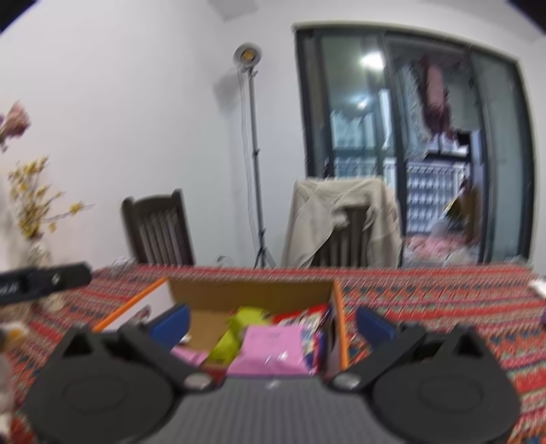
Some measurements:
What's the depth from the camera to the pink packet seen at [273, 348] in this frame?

About 236 mm

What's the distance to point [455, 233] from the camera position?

About 3024 mm

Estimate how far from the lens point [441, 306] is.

About 403 mm

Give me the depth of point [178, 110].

About 1193 mm

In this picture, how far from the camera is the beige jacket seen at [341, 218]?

About 1136 mm

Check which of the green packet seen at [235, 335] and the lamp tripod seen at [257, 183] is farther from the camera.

The lamp tripod

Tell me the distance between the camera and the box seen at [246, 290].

About 449 mm

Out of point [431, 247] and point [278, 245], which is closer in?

Point [278, 245]

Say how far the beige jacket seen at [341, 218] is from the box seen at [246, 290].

About 803 mm

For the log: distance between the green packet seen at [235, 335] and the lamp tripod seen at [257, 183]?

About 1509 mm

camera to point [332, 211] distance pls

About 1144 mm

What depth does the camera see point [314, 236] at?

About 1172 mm

